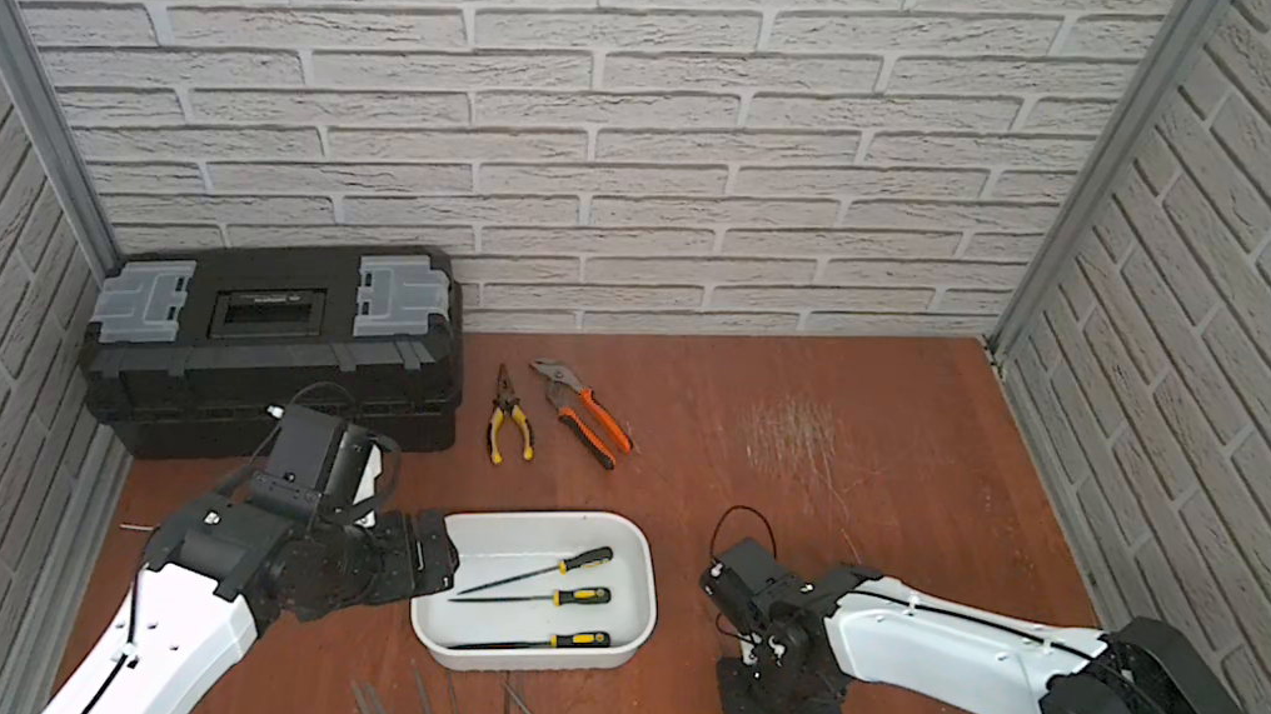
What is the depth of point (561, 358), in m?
1.205
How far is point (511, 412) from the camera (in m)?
1.137
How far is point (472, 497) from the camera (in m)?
1.074
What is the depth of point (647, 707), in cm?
91.0
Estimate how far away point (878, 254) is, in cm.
117.5
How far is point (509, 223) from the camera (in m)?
1.134
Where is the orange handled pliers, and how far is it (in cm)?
(567, 395), 116.0 cm
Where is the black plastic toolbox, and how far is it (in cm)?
(372, 335), 100.1 cm
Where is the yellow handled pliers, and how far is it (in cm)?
(504, 403), 114.4 cm
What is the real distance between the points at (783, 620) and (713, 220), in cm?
60.9
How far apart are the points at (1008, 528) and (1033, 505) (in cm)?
5.5
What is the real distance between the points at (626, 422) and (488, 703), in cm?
39.9
